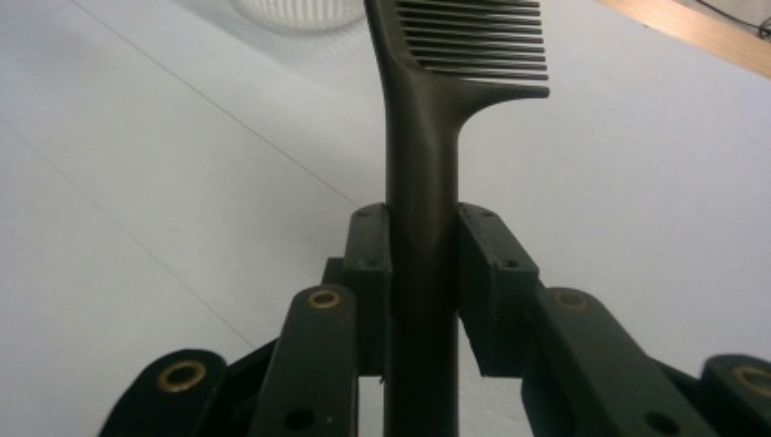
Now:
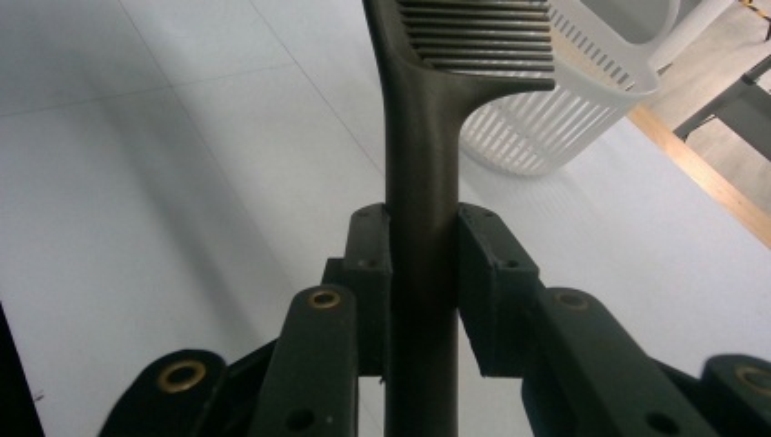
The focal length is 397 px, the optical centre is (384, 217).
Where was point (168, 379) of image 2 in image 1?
on the gripper
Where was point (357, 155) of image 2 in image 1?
[147, 66]
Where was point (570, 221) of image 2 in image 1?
hidden
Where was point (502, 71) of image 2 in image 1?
moved
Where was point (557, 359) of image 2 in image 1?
on the gripper
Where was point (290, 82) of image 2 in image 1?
[67, 20]
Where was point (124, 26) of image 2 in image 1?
out of view
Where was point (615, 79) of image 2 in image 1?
out of view
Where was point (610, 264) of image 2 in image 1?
hidden
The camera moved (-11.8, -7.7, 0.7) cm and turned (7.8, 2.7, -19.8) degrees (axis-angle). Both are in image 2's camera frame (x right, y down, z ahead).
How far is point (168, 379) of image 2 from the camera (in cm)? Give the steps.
Same point in image 1: it moves with the camera, so can't triangulate
Estimated depth: about 5.7 cm
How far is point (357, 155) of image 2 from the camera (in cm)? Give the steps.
Same point in image 1: (147, 66)
Lens distortion: small
Without the rotation = (147, 66) rotated by (-7.8, -2.7, 19.8) degrees = (190, 50)
Parallax in x = 190 - 357 = -167 px
Pixels from centre = 190 - 384 = -194 px
Depth = (focal length * move right - pixels from centre * move ahead) / parallax = (397 * (-11.8) - (-194) * 0.7) / (-167) = (-4684.6 - (-135.8)) / (-167) = -4548.8 / (-167) = 27.2 cm
